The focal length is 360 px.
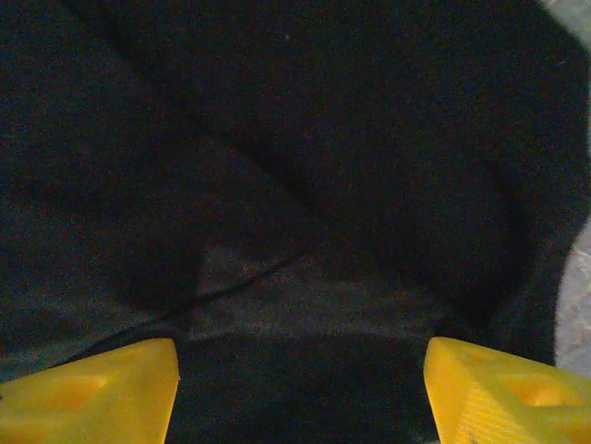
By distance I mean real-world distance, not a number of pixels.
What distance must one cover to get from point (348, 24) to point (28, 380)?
0.101 meters

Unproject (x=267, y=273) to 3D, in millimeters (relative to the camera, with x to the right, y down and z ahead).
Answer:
(-9, 15, 101)

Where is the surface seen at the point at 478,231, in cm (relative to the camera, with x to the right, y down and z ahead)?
(4.9, 0.3, 9.9)

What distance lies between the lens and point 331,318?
10.4 cm

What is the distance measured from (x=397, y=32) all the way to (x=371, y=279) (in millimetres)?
64

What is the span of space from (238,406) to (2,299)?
6.9 cm

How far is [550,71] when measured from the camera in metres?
0.087

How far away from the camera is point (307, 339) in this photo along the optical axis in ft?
0.345

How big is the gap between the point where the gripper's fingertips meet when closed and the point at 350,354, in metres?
0.021

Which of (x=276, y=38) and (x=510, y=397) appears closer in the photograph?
(x=510, y=397)

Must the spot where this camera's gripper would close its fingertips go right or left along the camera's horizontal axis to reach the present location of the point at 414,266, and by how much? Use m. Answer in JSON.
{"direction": "right", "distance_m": 0.032}

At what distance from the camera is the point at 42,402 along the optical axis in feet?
0.217

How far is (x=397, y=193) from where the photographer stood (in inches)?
3.80

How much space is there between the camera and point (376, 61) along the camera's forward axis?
8.8 centimetres

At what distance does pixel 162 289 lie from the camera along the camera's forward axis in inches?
3.95

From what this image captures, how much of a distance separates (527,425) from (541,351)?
68mm

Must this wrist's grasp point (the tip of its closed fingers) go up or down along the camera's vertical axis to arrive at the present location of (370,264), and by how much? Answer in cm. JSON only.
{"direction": "up", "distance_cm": 2.3}

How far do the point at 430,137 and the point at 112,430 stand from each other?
94 mm

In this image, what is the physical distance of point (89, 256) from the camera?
0.309 ft

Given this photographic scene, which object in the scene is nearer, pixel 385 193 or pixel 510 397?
pixel 510 397

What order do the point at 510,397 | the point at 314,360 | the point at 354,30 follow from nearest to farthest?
the point at 510,397 < the point at 354,30 < the point at 314,360

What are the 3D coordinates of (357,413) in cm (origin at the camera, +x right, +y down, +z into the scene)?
(1.8, 6.1, 11.2)

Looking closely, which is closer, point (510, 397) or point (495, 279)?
point (510, 397)

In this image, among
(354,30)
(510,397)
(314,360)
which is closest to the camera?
(510,397)

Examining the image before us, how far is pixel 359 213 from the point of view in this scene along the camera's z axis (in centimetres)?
9.8

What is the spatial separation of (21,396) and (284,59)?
87 mm

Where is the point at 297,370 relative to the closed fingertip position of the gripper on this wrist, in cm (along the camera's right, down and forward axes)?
(-0.1, 1.0, 1.4)
